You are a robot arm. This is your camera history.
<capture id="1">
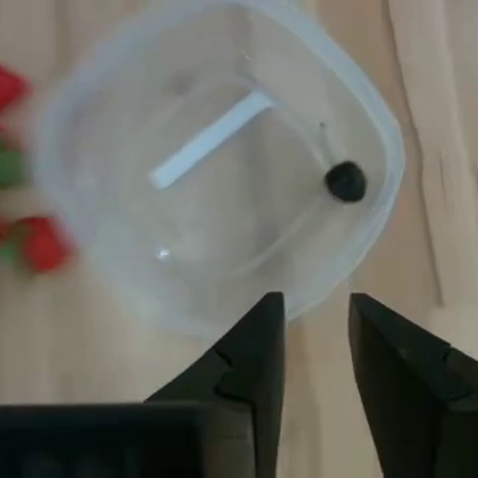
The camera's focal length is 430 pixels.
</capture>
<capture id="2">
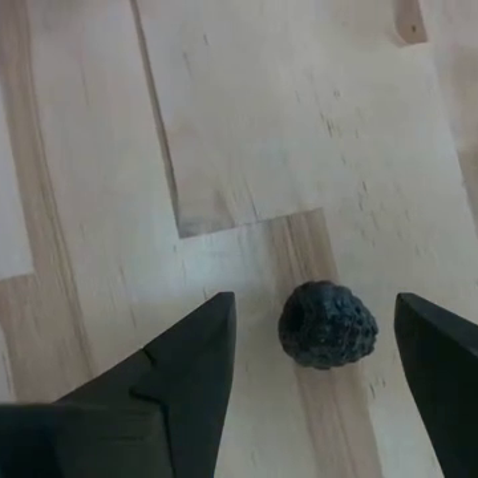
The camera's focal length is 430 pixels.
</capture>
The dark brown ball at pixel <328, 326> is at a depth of 11 cm.
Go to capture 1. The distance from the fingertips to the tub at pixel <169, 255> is 17 cm.
